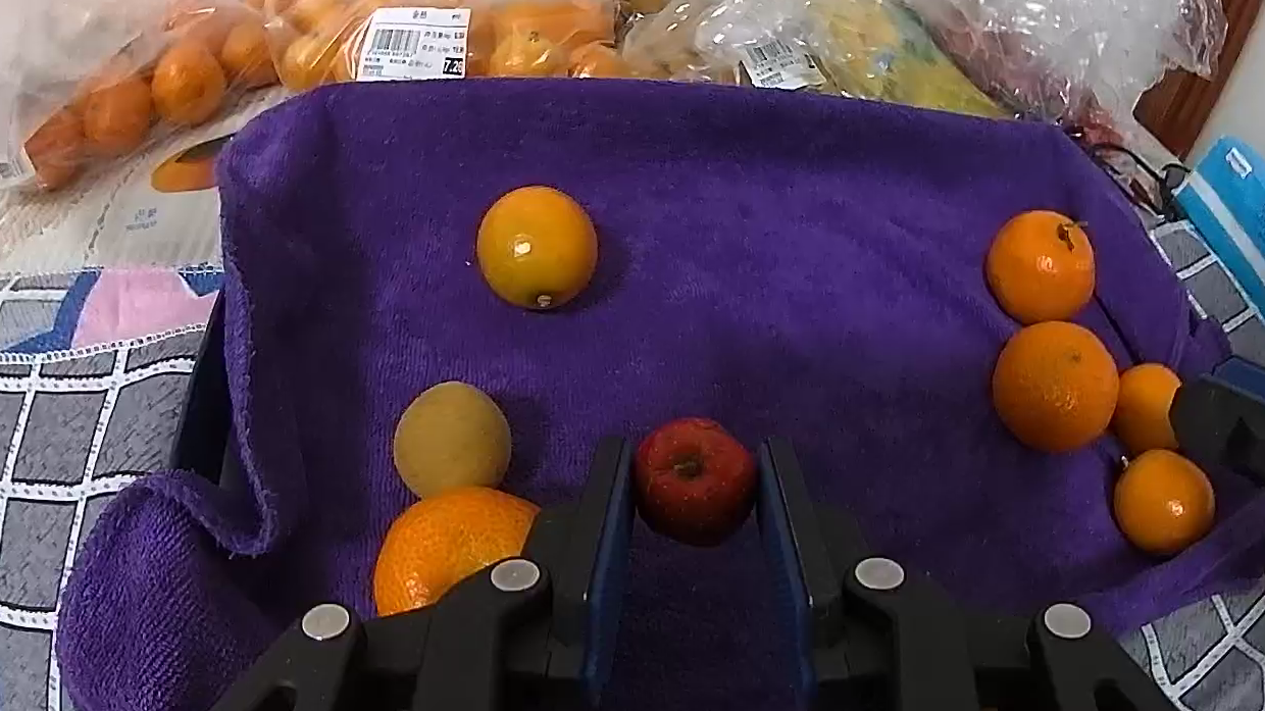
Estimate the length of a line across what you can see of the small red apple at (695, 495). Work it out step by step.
True size: about 2.4 cm
Opposite edges: (695, 418), (695, 545)
Size in pixels = 545 - 418 = 127 px
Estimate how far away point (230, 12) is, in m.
0.228
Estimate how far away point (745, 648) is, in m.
0.121
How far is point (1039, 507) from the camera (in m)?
0.157
